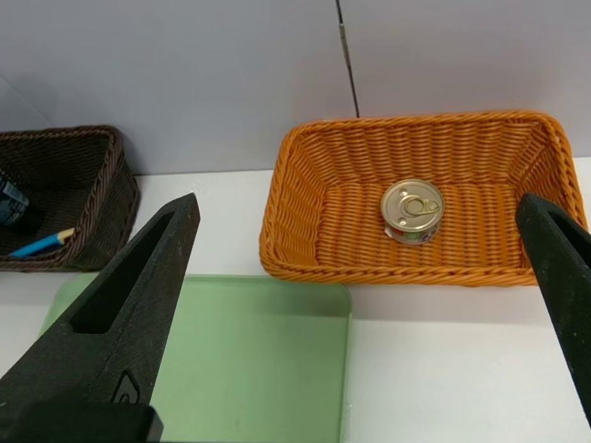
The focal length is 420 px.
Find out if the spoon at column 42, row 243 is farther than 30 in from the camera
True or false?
False
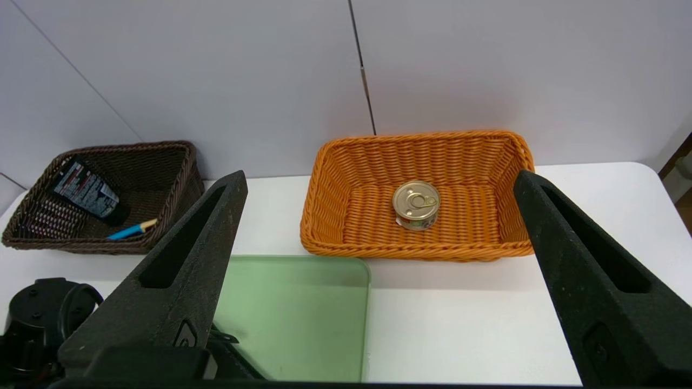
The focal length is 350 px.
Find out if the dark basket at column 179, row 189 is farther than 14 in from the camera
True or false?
True
